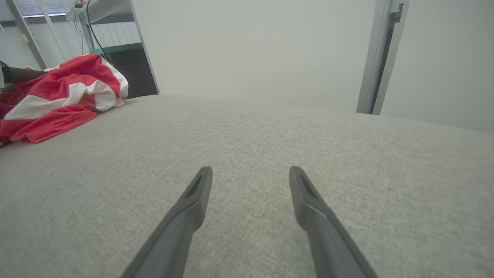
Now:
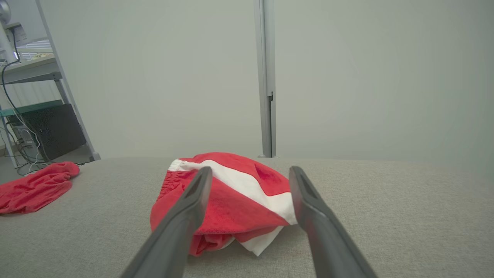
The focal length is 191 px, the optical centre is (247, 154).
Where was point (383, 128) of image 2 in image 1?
out of view
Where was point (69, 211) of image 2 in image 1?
[59, 150]
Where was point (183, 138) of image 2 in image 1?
[247, 82]
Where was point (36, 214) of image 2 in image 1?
[34, 147]
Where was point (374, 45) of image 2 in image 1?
out of view
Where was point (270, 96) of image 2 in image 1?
[395, 13]
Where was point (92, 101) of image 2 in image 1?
[156, 32]
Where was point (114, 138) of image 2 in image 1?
[175, 78]
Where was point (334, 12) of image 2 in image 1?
out of view
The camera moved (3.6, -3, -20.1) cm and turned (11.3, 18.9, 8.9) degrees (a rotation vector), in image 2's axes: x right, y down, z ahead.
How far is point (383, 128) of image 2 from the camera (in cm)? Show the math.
In image 1: out of view, so can't triangulate
Depth ≈ 65.3 cm
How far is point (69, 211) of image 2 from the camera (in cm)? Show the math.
In image 1: (59, 150)
Lens distortion: too large to triangulate
Depth ≈ 33.4 cm
